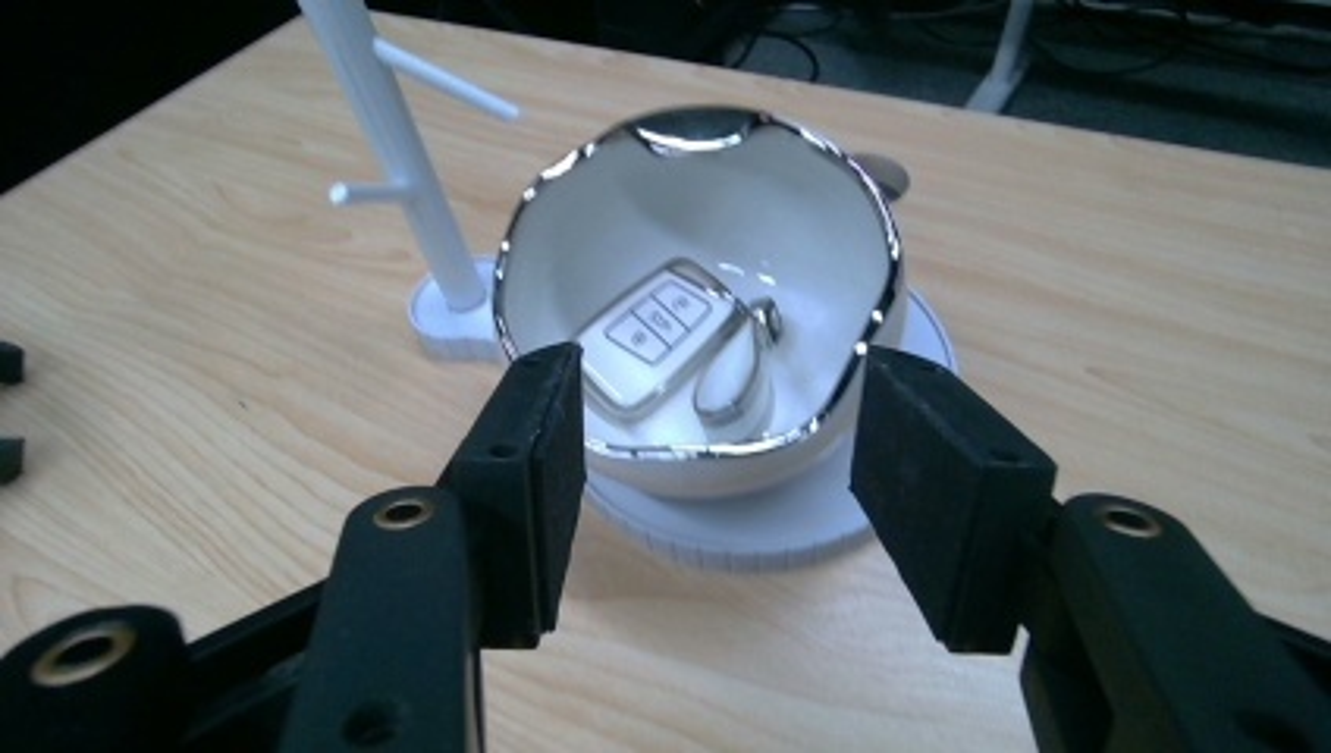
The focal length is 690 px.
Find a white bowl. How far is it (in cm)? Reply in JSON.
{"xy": [707, 211], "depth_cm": 27.0}
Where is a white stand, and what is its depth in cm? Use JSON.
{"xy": [362, 54], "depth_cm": 23.7}
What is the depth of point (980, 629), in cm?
7.9
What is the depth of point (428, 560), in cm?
6.2
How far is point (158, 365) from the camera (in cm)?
35.5
